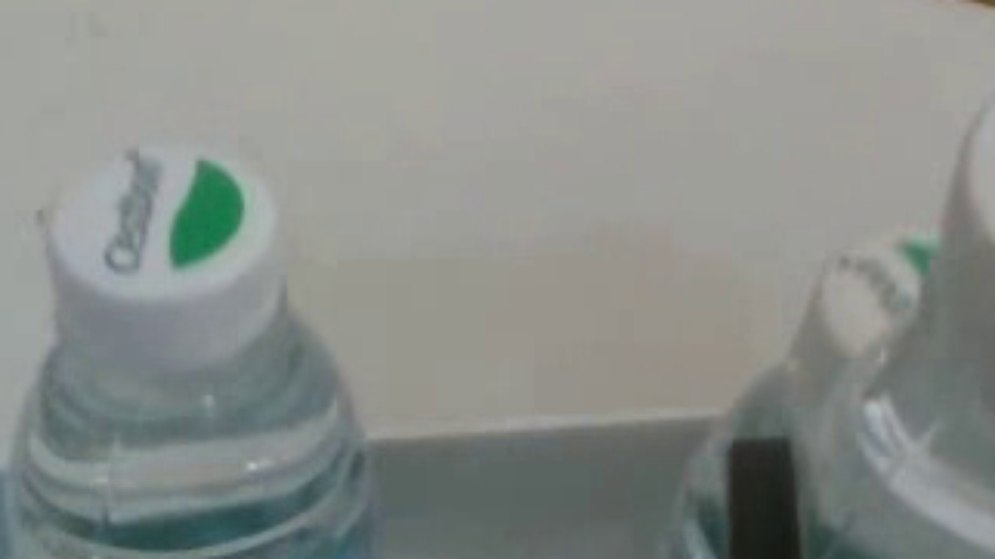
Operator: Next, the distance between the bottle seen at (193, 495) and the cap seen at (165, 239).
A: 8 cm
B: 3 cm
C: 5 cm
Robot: C: 5 cm
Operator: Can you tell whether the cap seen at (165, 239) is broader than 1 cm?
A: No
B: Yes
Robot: B: Yes
